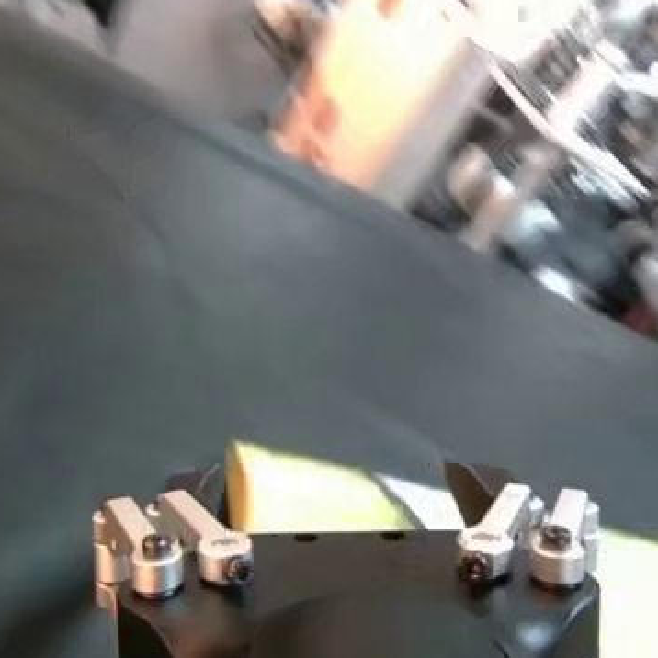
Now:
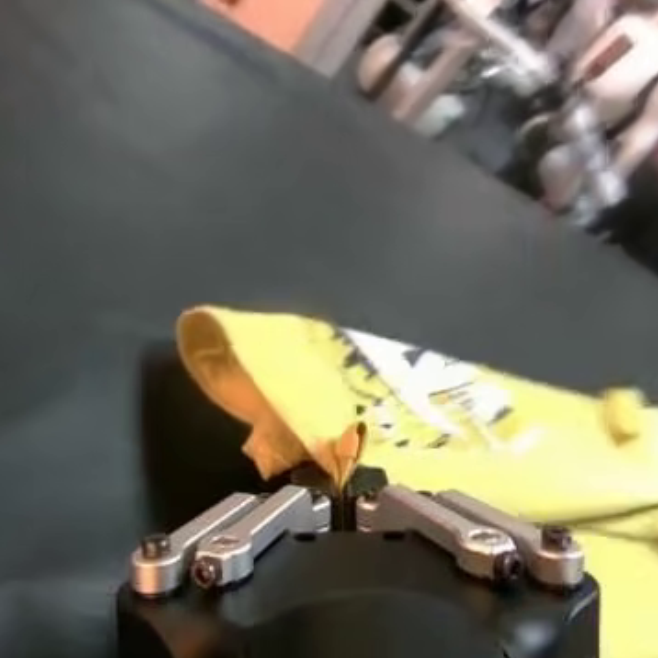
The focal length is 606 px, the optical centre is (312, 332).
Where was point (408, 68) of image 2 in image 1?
[499, 180]
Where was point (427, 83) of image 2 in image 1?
[518, 196]
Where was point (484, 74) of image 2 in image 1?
[579, 185]
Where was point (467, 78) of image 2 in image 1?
[560, 191]
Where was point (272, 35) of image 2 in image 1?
[359, 156]
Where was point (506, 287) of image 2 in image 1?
[576, 411]
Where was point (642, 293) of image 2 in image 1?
out of view
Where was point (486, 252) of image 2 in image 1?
[554, 372]
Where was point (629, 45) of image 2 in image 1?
out of view
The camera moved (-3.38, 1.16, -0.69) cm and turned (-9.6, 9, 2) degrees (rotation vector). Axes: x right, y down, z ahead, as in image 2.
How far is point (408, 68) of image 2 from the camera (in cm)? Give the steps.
Same point in image 1: (499, 180)
Lens distortion: small
Without the rotation = (499, 180) rotated by (9.6, -9, -2) degrees = (399, 69)
Shift in x = 399 − 408 = -9 px, too small to triangulate
Depth by eye ≈ 281.2 cm
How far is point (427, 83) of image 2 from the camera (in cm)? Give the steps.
Same point in image 1: (518, 196)
Lens distortion: small
Without the rotation = (518, 196) rotated by (9.6, -9, -2) degrees = (418, 86)
Shift in x = 418 − 427 = -9 px, too small to triangulate
Depth by eye ≈ 156.4 cm
